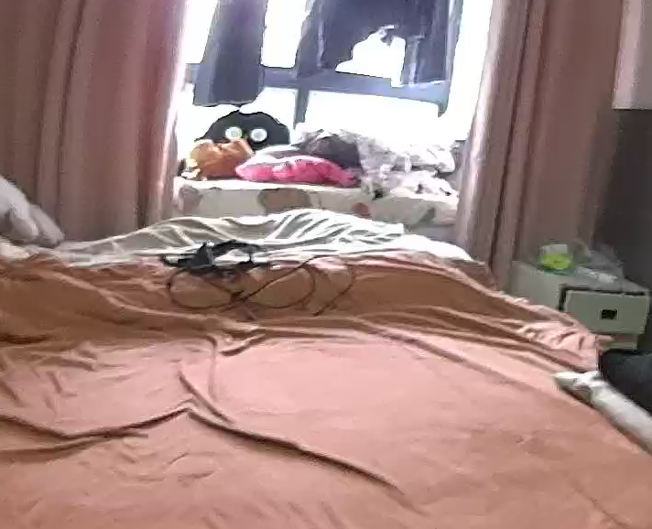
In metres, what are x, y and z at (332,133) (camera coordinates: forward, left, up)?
(2.262, -0.012, 0.534)

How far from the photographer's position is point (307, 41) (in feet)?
8.000

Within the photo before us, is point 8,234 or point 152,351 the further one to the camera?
point 8,234

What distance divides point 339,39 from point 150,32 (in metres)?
0.834

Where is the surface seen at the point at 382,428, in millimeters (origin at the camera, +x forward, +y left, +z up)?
(664, -67, -199)

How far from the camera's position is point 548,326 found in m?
1.209

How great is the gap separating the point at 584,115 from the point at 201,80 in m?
1.541

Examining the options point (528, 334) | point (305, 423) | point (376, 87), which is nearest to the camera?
point (305, 423)

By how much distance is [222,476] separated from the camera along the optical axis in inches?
21.38

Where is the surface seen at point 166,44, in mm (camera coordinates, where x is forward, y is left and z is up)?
(1795, 566, 771)

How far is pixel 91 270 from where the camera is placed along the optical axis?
1.176 meters

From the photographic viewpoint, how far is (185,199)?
1.982m

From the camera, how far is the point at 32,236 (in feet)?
4.333

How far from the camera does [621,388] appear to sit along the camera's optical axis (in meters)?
0.690

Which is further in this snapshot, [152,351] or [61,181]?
[61,181]

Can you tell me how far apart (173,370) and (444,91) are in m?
2.552

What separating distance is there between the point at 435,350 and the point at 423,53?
5.742 feet

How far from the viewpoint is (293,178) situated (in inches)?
85.54

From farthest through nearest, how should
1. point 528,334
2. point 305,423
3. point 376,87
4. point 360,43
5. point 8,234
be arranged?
point 376,87, point 360,43, point 8,234, point 528,334, point 305,423

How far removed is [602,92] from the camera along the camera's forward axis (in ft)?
6.933

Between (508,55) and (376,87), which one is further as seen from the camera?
(376,87)

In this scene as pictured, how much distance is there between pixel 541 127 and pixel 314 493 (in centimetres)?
190.7

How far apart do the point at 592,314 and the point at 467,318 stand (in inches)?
37.61
